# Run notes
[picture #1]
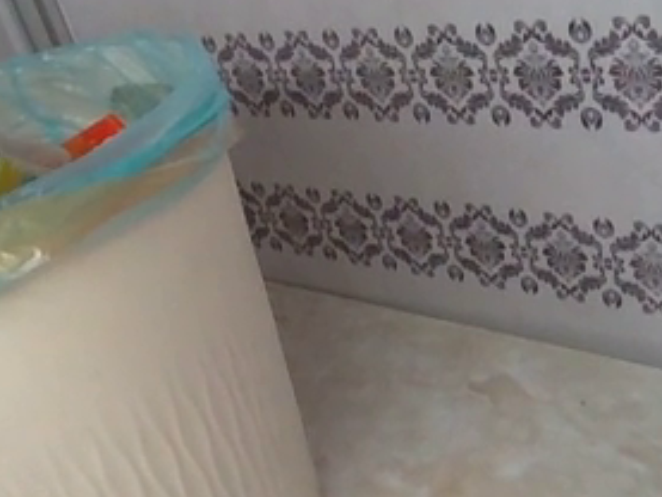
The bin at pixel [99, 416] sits 0.42 metres from the camera.
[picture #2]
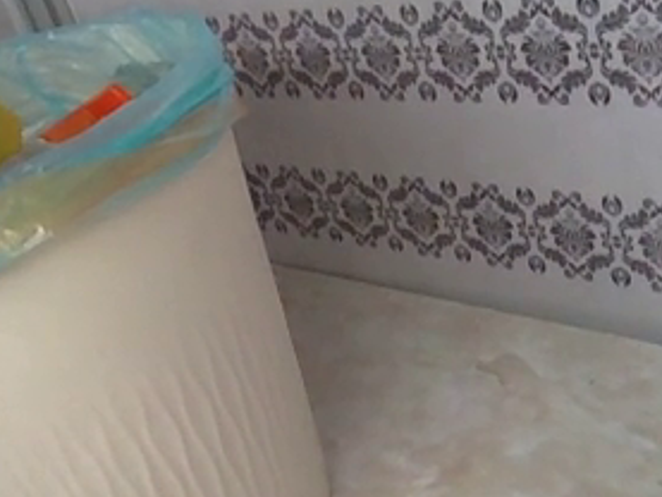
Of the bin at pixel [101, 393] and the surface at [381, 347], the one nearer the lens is the bin at pixel [101, 393].
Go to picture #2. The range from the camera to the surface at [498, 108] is 0.63 metres.
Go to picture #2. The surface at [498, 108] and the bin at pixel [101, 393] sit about 0.34 metres from each other.
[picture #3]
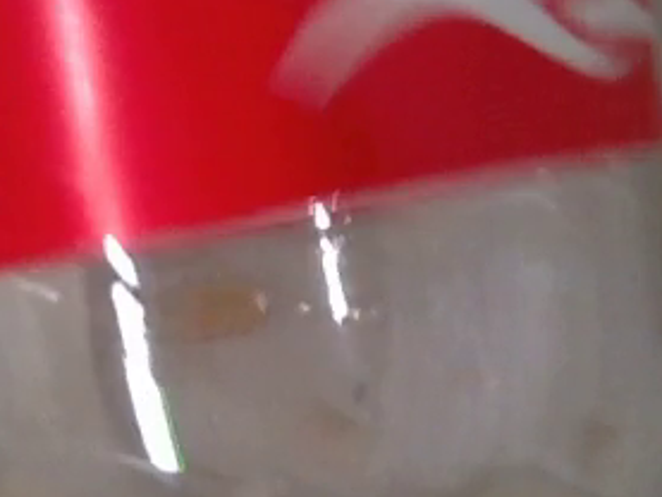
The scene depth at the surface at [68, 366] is 0.10 metres.
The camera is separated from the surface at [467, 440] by 0.11 metres.
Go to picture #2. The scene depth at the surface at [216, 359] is 0.46 metres.
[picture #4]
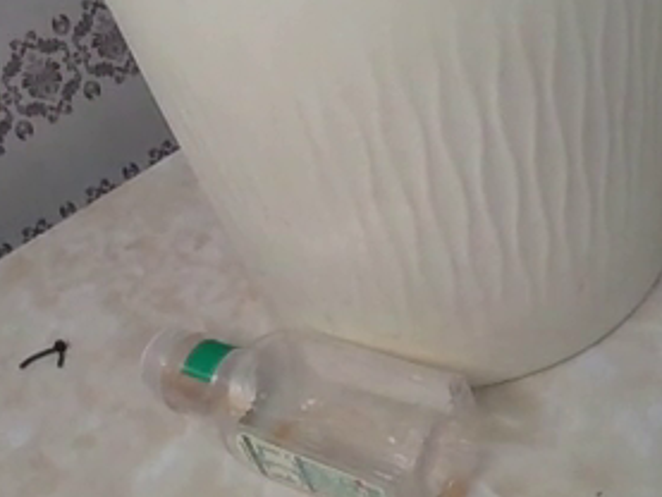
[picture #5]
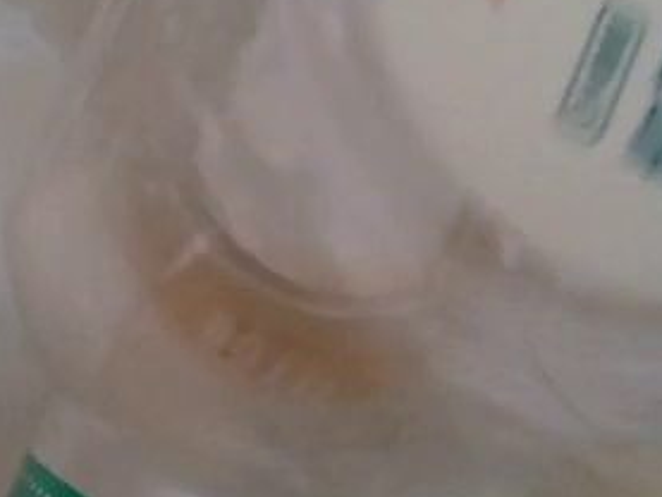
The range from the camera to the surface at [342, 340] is 0.10 metres.
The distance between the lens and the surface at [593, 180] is 0.11 metres.
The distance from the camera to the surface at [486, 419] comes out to 0.10 metres.
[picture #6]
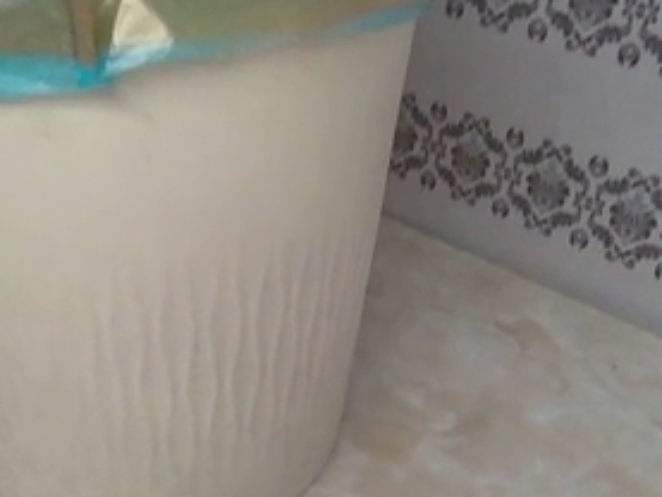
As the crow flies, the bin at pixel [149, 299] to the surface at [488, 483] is 0.25 metres.
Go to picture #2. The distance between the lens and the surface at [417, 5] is 0.62 metres.
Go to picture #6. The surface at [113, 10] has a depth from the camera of 0.29 metres.
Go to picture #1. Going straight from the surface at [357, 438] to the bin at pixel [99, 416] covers 0.27 metres.
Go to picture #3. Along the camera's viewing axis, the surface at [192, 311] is 0.10 metres out.
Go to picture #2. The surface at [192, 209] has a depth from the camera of 0.43 metres.
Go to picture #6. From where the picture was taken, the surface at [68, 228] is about 0.34 metres away.
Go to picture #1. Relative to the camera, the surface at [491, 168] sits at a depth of 0.65 metres.
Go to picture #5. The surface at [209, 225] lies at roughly 0.10 metres from the camera.
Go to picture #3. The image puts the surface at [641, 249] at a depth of 0.11 metres.
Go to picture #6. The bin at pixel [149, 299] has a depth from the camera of 0.37 metres.
